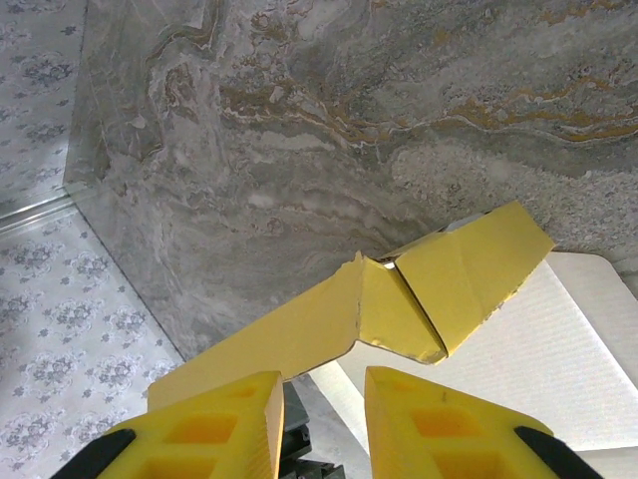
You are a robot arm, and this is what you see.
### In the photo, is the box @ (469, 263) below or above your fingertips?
The box @ (469, 263) appears above the fingertips in the photo.

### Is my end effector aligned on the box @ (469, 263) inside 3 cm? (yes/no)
No.

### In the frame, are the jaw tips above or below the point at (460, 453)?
The jaw tips appear above the point at (460, 453) in the frame.

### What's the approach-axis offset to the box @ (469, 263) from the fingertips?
Around 5.9 cm to go.

